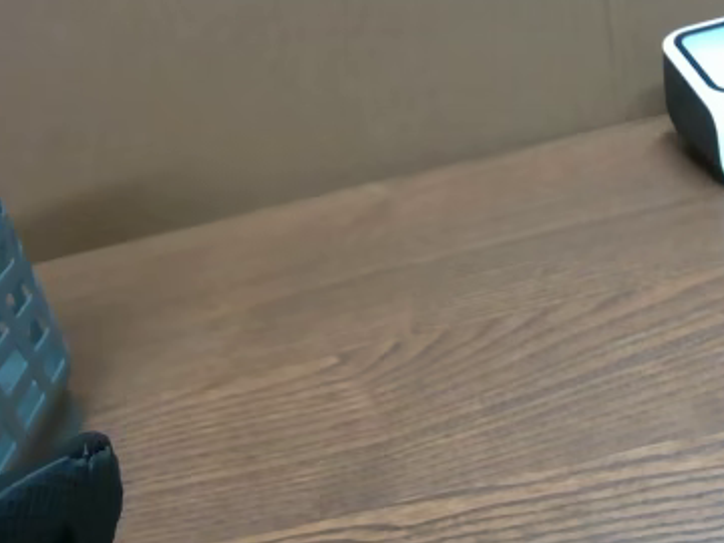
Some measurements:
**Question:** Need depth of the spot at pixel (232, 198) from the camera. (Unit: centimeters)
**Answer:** about 68.2 centimeters

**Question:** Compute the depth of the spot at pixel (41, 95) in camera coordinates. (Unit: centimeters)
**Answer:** about 64.5 centimeters

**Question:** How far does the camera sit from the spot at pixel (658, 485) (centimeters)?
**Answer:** about 26.9 centimeters

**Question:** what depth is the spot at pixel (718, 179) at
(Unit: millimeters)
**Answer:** about 453 millimeters

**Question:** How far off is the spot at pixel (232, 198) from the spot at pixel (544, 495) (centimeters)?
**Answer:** about 48.1 centimeters

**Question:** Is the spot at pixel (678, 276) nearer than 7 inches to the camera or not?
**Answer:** no

